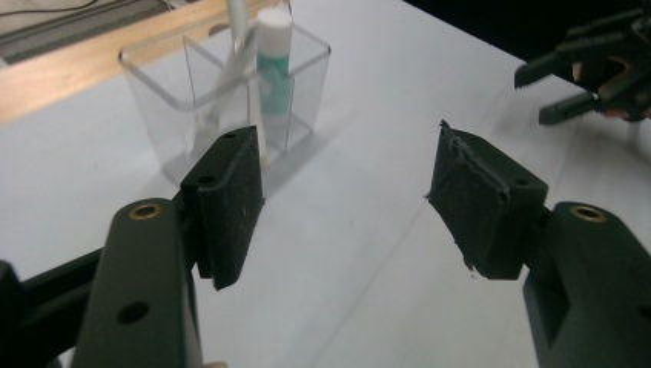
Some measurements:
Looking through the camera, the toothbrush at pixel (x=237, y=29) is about 19.7 centimeters away.
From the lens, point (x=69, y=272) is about 7.0 centimeters away.
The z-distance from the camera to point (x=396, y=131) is 33.2 centimeters.
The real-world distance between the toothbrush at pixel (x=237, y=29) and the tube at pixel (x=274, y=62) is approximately 2.9 centimeters.
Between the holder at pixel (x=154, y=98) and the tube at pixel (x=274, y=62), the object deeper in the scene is the tube.
